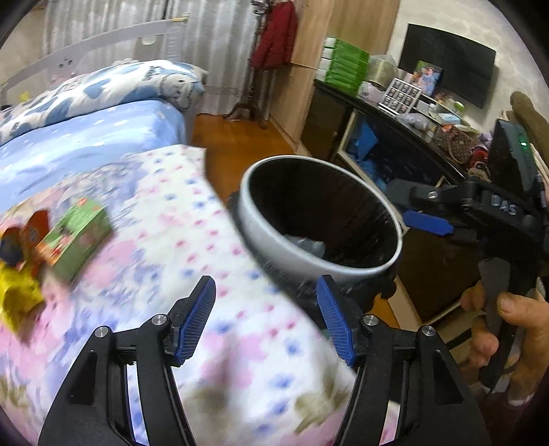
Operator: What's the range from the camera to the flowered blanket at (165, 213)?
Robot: 219mm
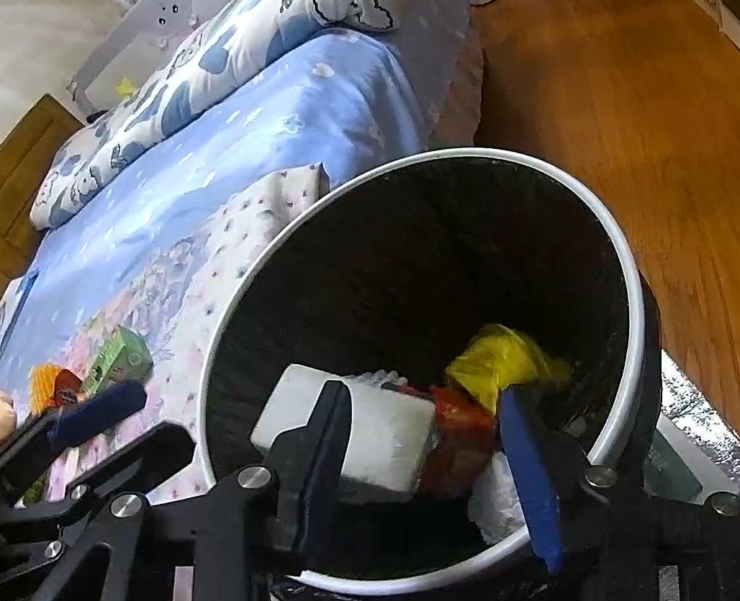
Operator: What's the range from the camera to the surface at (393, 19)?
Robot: 681mm
